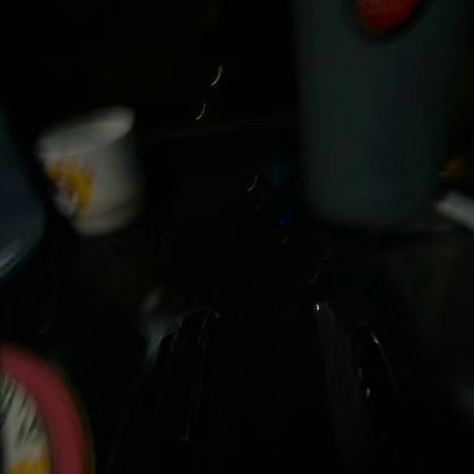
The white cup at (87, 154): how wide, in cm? Probably around 7 centimeters.
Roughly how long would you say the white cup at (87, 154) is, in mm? That's around 110 millimeters.
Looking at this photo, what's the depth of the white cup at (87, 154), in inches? I'd say 13 inches.
